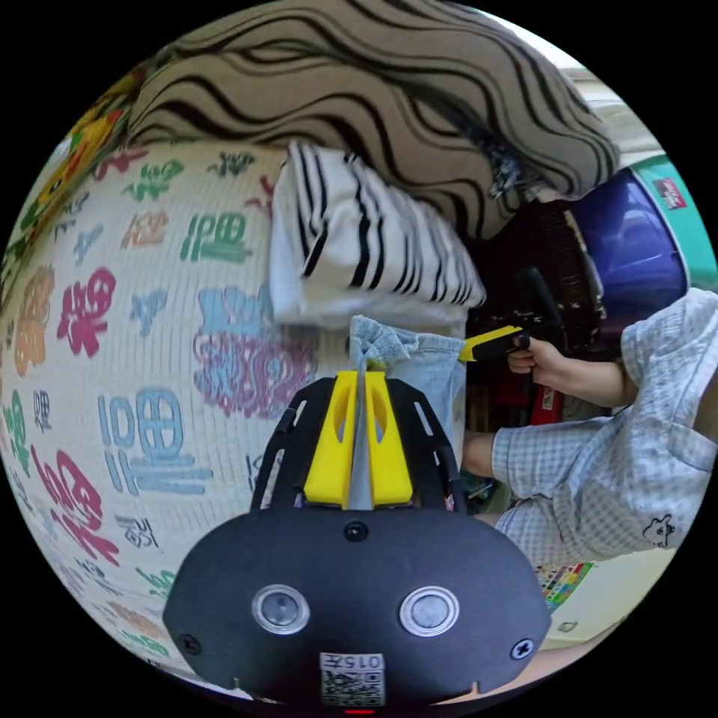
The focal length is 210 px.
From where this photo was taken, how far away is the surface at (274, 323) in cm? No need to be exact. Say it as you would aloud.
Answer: Twenty-six centimetres
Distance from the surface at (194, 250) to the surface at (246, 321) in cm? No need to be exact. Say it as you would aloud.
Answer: Thirteen centimetres
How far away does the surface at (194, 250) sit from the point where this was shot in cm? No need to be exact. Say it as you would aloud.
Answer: Twenty-one centimetres
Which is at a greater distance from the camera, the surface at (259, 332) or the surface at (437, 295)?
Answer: The surface at (437, 295)
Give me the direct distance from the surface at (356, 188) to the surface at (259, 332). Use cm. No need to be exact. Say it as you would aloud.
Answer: Twenty-two centimetres
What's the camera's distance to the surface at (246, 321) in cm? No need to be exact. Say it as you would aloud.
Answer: Twenty-four centimetres
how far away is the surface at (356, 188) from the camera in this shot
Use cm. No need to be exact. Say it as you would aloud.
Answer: Twenty centimetres
